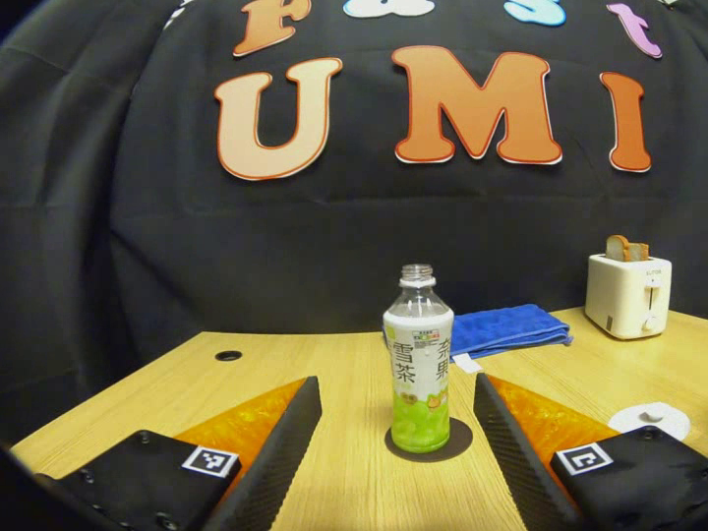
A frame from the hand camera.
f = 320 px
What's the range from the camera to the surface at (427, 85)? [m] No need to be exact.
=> 0.54 metres
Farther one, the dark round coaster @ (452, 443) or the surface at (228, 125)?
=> the surface at (228, 125)
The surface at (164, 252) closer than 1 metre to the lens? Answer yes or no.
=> yes
